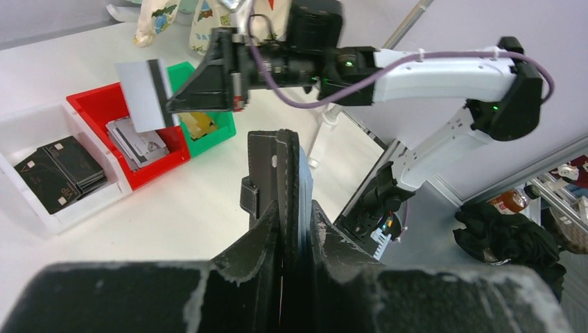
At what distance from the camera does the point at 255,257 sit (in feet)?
0.257

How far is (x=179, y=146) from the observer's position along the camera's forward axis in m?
0.562

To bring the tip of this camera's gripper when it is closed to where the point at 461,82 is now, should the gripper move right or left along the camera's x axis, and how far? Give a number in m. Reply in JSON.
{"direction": "right", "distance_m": 0.221}

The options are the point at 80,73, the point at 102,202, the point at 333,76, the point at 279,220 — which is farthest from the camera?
the point at 80,73

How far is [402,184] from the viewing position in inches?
23.78

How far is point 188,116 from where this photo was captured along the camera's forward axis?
2.082 ft

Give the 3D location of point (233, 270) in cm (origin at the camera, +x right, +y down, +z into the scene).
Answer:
(-1.5, 2.4, 6.9)

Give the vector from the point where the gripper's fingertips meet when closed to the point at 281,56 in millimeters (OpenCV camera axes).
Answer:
(-20, -160, 233)

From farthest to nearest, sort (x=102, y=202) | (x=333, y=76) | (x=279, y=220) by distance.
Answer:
1. (x=102, y=202)
2. (x=333, y=76)
3. (x=279, y=220)

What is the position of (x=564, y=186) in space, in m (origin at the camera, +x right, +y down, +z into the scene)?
(1.140, 0.084, 1.276)

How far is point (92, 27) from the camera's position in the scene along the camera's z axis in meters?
0.687

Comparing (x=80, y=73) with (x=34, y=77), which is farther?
(x=80, y=73)

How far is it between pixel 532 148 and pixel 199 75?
80.8cm

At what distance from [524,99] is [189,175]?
1.832ft

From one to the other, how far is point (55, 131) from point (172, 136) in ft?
0.592

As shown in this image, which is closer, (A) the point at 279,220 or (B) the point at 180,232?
(A) the point at 279,220

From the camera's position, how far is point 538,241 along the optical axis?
80.2 cm

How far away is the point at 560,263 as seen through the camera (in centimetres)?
79.0

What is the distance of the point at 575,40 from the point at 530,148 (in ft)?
0.839

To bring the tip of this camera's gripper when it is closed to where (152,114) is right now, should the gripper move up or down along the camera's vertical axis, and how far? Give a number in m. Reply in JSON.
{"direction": "up", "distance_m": 0.085}

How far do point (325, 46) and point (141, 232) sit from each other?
412 mm

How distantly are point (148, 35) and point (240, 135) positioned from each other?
0.268 metres

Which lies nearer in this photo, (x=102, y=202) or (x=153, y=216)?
(x=102, y=202)

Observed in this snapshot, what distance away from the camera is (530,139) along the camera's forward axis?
73.9cm

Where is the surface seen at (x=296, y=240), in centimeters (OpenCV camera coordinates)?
(-0.1, 2.5, 10.4)

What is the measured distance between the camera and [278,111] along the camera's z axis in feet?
2.584

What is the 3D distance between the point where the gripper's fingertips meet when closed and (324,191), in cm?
57.1
